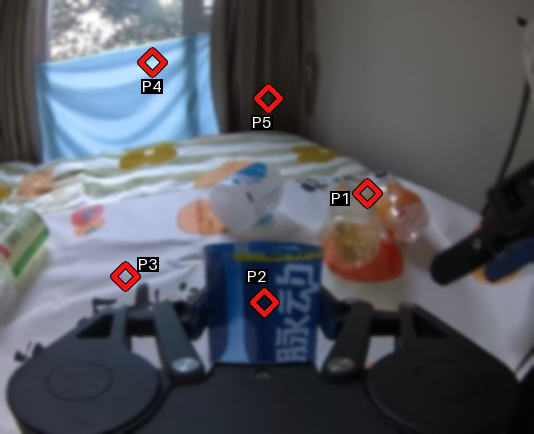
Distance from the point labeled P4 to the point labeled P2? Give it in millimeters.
approximately 1601 millimeters
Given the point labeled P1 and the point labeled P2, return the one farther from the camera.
the point labeled P1
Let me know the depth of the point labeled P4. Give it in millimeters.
approximately 1225 millimeters
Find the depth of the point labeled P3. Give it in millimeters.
approximately 227 millimeters
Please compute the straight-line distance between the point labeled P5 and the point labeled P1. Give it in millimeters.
approximately 1329 millimeters
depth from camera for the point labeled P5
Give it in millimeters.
approximately 1407 millimeters
